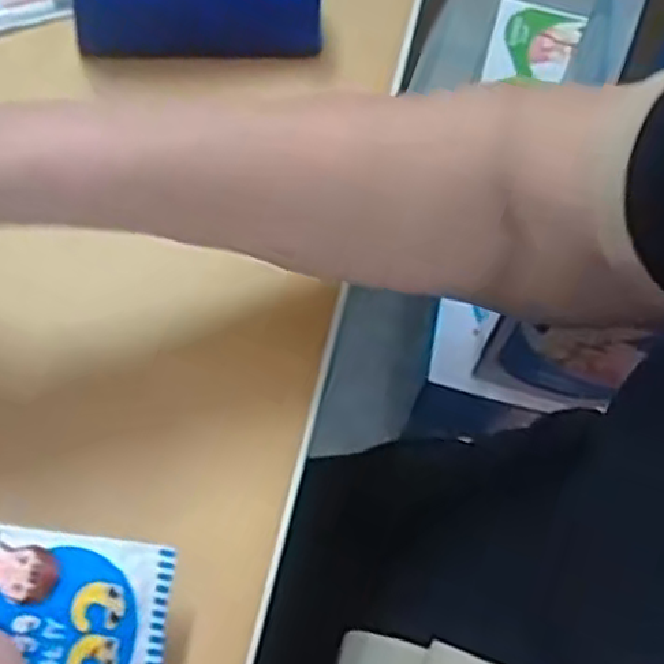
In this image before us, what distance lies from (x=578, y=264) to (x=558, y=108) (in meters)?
0.06

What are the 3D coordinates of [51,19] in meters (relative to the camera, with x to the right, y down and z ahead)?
(-0.175, -0.194, 0.516)

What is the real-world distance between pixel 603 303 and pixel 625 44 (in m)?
0.49

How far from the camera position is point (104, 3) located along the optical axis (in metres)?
0.49

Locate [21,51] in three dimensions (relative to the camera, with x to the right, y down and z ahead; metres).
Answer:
(-0.189, -0.171, 0.505)

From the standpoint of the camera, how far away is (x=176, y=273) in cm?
42.7

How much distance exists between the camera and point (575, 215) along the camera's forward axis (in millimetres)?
337

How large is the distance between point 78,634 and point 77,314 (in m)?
0.15

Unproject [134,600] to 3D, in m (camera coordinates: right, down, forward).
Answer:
(-0.073, 0.098, 0.326)

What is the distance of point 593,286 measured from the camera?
0.36 meters

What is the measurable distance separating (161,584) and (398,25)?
1.370 ft

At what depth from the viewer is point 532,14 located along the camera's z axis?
1.22 meters

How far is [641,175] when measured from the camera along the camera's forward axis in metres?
0.30

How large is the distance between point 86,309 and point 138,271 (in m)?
0.03

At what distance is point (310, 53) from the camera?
53.0cm

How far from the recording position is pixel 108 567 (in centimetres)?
32.6

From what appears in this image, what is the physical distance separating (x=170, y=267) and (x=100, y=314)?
4.1cm

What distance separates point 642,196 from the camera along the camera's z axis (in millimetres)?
302
